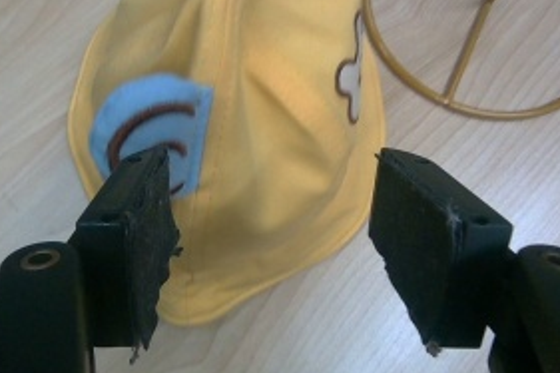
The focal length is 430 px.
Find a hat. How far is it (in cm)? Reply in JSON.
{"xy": [228, 70], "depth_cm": 14.2}
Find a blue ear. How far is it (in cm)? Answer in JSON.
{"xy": [152, 112], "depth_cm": 14.3}
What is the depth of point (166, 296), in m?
0.211
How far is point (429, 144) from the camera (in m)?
0.259
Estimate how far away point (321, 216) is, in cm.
21.9
